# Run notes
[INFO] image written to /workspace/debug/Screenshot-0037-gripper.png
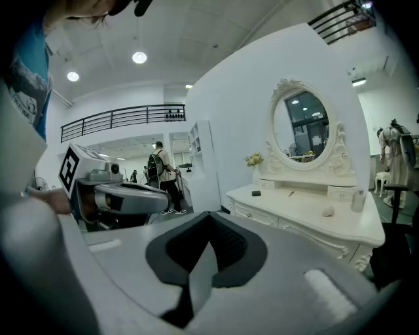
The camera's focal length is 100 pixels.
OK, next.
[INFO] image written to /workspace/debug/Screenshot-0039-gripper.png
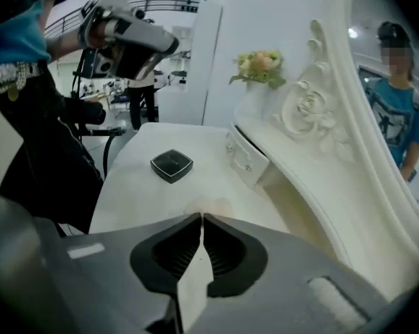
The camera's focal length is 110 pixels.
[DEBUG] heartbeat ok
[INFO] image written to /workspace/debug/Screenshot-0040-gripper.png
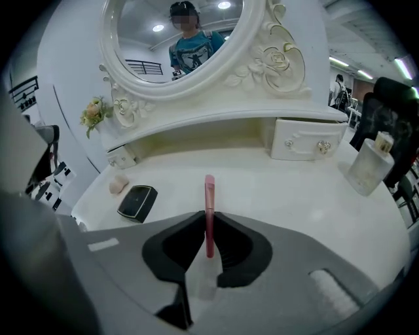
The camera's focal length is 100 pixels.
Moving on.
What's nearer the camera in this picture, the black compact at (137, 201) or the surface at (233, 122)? The black compact at (137, 201).
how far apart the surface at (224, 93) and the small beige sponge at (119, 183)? Approximately 13.8 inches.
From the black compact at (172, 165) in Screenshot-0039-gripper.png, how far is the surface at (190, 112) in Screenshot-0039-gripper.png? Approximately 52.9 inches.
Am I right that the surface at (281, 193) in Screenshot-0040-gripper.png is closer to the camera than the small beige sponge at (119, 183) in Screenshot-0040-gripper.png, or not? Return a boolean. True
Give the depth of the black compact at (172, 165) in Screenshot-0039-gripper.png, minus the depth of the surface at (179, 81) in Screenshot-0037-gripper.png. -126.3 inches.
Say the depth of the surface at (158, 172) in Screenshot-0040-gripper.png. Approximately 8.9 inches.
